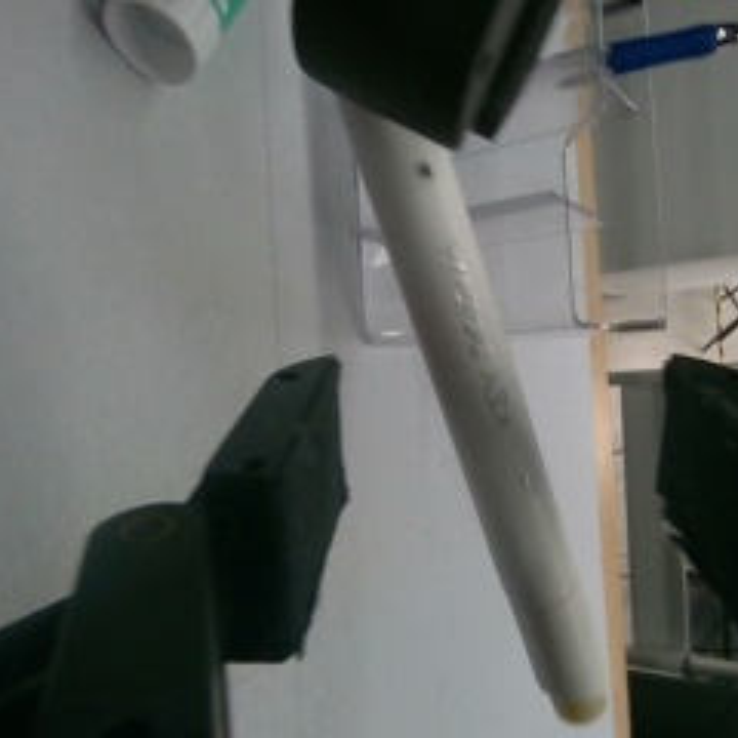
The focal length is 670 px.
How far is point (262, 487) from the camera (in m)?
0.069
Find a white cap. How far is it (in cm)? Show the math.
Pixel: (164, 32)
Opposite edges: (115, 43), (213, 43)
Span in pixels = 213 − 115 = 98 px
True span ≈ 2.6 cm
Distance = focal length × true span ÷ span in pixels = 670 × 2.6 ÷ 98 = 17.8 cm
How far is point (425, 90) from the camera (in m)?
0.074
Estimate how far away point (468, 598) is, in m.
0.313
